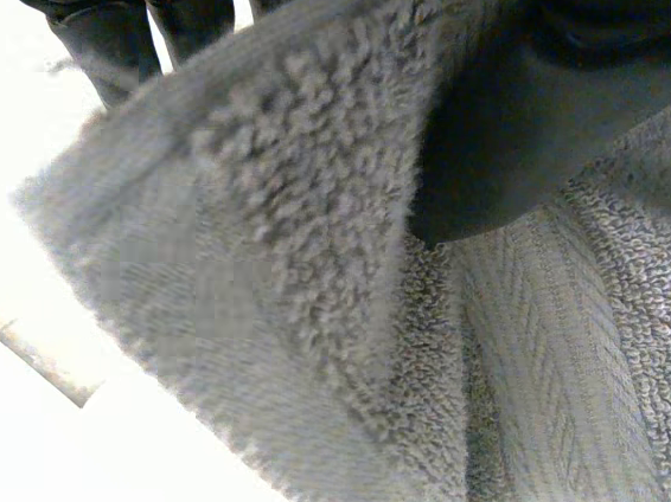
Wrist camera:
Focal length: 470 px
Prompt: How far back from the lens is the spot at (13, 338)? Use a full sentence.
Response: In this image, the depth of the spot at (13, 338) is roughly 596 millimetres.

Prompt: How much is the distance from the spot at (26, 480) to the spot at (13, 338)? Use a full sentence.
Response: A straight line from the spot at (26, 480) to the spot at (13, 338) would be 178 millimetres long.

Prompt: quick q: the spot at (10, 400) under 300 millimetres from the cam? Answer yes or no.
Response: no

Prompt: distance from camera to the spot at (26, 480)? Use a full sentence.
Response: The range from the camera to the spot at (26, 480) is 511 millimetres.

Prompt: Check which of the spot at (38, 445) and the spot at (109, 374) is farther from the camera. Use a full sentence.
Response: As for the spot at (38, 445) and the spot at (109, 374), the farther away is the spot at (109, 374).

Prompt: How far is the spot at (64, 392) from where the picture was taken? Use a full sentence.
Response: The range from the camera to the spot at (64, 392) is 632 millimetres.

Prompt: please estimate depth for the spot at (65, 420)
Use a full sentence.
Response: The spot at (65, 420) has a depth from the camera of 592 millimetres.

